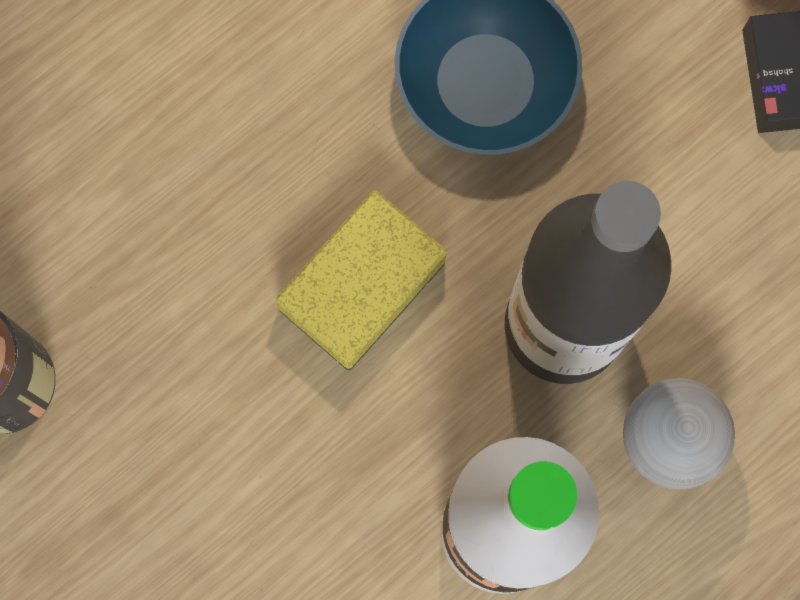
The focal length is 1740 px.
Of the ball at (x=678, y=433) and the bottle at (x=588, y=283), the lower depth value goes to the bottle.
The camera's distance to the sponge at (x=361, y=280) comes out to 106.6 cm.
The actual distance between the bottle at (x=588, y=283) and the sponge at (x=361, y=280) is close to 22.7 cm.
The real-world distance between the ball at (x=678, y=433) and point (x=526, y=122) is approximately 22.7 cm.
The actual distance between point (x=31, y=551) and point (x=540, y=118) is close to 41.6 cm.
